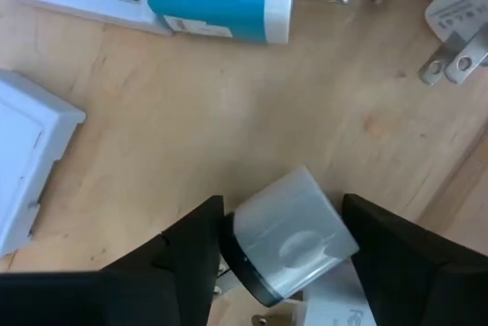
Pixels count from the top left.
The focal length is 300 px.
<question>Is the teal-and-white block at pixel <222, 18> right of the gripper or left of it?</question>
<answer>left</answer>
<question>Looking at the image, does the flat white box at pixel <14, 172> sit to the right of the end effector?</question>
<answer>nope</answer>
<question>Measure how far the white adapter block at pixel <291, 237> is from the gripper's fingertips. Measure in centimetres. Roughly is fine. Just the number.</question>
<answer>2</answer>
